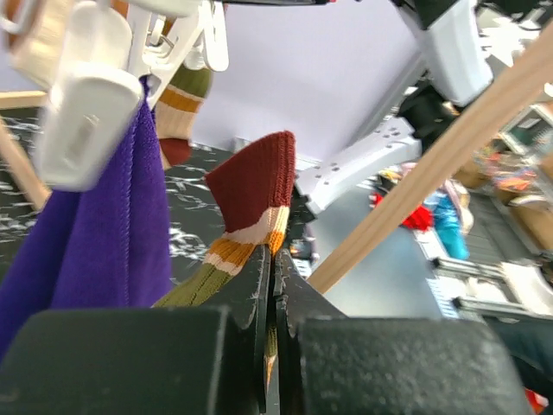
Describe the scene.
A black gripper holds a striped knit item in dark red, orange, cream and olive green, near a purple cloth and white plastic clips. Another striped item hangs behind, and wooden bars cross the view. A white and black robot arm and a blurry, cluttered area are in the background.
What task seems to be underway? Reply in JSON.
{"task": "handling striped socks at a hanging rack with clips"}
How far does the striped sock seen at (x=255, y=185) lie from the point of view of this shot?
17 centimetres
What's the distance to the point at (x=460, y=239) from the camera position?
107 centimetres
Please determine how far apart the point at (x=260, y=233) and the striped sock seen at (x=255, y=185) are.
3 centimetres
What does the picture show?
A robot gripper holding a striped knit item that looks like a sock, beside a purple cloth and white hanging clips.
